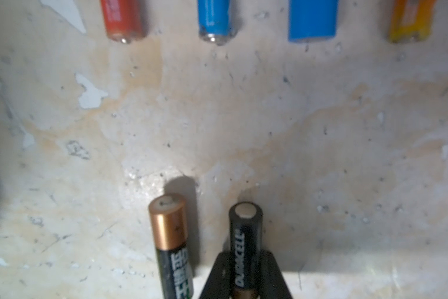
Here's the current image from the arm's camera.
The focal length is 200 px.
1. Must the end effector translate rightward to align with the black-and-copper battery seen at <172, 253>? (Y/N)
N
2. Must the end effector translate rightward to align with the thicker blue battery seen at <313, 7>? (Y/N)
Y
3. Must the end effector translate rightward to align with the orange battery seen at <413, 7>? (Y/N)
Y
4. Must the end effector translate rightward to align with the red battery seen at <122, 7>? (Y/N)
N
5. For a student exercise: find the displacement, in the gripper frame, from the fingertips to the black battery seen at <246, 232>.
0.3 centimeters to the right, then 2.9 centimeters up, then 0.8 centimeters back
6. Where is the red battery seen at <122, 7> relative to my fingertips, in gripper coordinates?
3.4 centimeters to the left, then 9.7 centimeters up, then 0.6 centimeters forward
